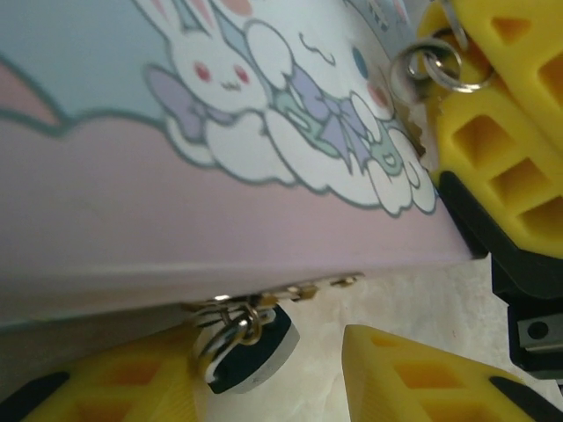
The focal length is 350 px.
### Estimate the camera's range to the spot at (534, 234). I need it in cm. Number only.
7.5

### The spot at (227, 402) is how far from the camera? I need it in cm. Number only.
11.0

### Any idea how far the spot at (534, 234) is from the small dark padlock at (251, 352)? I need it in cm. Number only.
7.2

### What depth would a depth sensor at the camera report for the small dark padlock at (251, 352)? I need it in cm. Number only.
9.0

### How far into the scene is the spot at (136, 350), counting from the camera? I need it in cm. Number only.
7.4

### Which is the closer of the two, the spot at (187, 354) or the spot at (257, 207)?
spot at (257, 207)

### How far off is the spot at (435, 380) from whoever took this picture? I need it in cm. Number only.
7.1

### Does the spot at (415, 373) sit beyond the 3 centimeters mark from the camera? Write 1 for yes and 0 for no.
1

